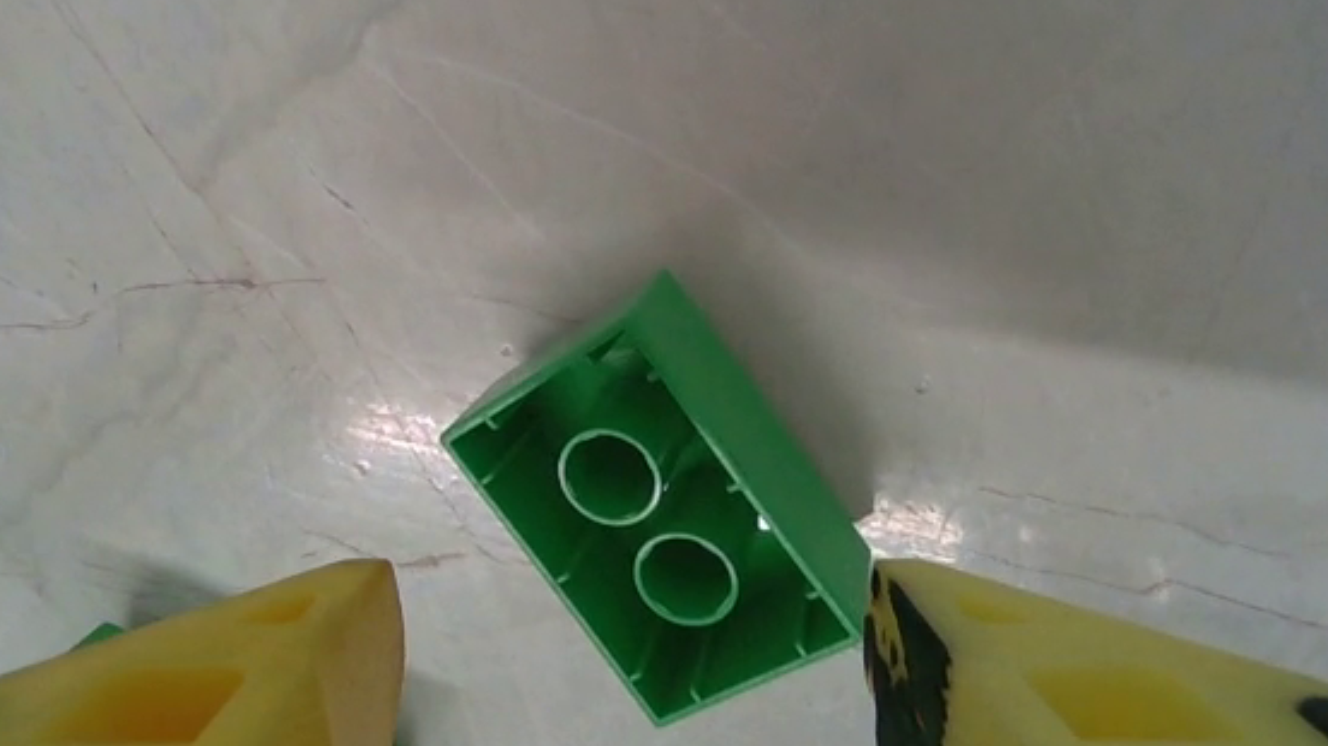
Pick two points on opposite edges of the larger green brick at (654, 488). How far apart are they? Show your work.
True size ≈ 4.8 cm
Edge pixels: (551, 350), (791, 670)
Size in the image = √((791 - 551)² + (670 - 350)²) = 400 px
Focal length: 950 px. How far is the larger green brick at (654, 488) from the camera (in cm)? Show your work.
Depth = focal length × true size / size in the image = 950 × 4.8 / 400 = 11.4 cm
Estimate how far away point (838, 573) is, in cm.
11.4
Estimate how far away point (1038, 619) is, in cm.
7.5
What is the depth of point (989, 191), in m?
0.115
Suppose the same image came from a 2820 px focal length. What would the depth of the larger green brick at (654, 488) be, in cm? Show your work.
Depth = focal length × true size / size in the image = 2820 × 4.8 / 400 = 33.8 cm
